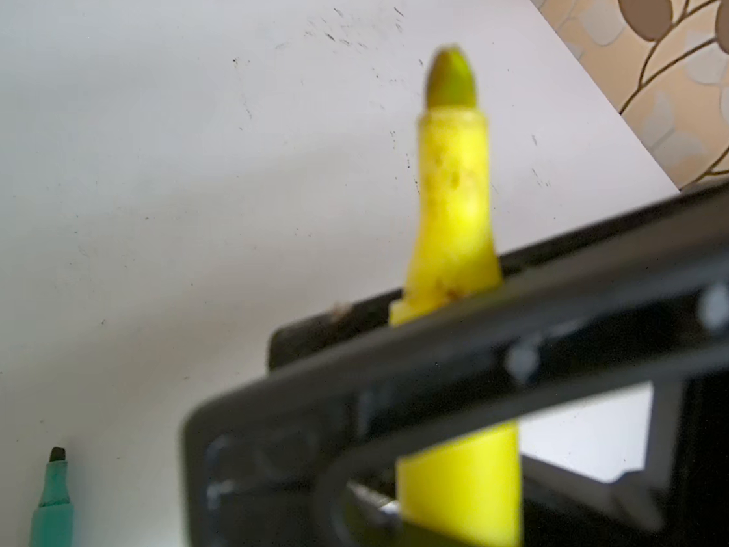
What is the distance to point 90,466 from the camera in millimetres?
254

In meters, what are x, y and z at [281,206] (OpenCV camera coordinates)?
(-0.057, -0.046, 0.346)

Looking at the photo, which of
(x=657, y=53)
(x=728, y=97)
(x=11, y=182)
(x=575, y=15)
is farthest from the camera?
(x=575, y=15)

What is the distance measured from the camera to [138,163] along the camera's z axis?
1.100 feet

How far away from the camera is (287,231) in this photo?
1.109ft

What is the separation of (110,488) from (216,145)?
22.0cm

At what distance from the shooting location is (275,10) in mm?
434

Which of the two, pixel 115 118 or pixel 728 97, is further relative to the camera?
pixel 728 97

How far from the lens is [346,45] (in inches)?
17.31

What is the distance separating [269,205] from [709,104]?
1.771 feet

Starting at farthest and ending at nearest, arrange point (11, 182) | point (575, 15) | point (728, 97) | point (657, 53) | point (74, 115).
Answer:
point (575, 15) → point (657, 53) → point (728, 97) → point (74, 115) → point (11, 182)

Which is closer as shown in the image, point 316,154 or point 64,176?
point 64,176

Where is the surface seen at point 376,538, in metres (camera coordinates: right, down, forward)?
(0.002, 0.027, 0.046)

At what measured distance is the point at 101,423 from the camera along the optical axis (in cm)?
26.3

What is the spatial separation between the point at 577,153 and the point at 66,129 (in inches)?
17.75

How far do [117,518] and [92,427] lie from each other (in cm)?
4.6

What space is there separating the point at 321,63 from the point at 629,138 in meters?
0.380

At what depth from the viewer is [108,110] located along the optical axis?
0.349 m

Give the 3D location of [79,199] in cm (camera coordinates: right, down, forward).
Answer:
(-17.2, -4.2, 31.6)

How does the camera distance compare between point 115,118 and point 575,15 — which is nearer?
point 115,118

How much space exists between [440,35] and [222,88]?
24.7cm

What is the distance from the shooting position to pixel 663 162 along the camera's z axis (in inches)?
21.64

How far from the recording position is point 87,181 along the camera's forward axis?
1.057ft
